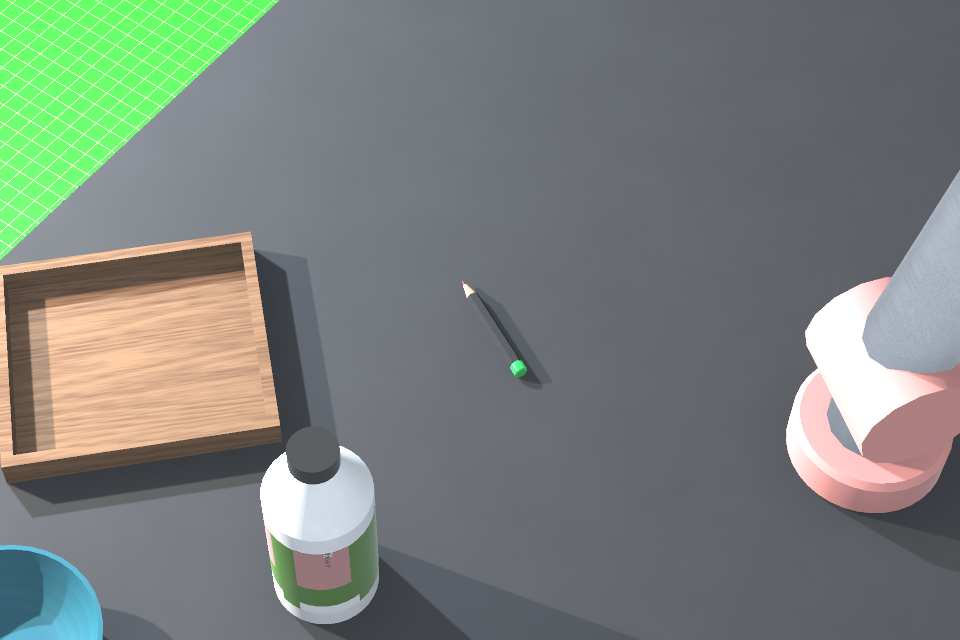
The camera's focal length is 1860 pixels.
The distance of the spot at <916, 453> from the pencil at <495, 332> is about 0.3 m.
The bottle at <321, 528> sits 1.1 m from the camera.
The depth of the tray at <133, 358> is 1.2 m.
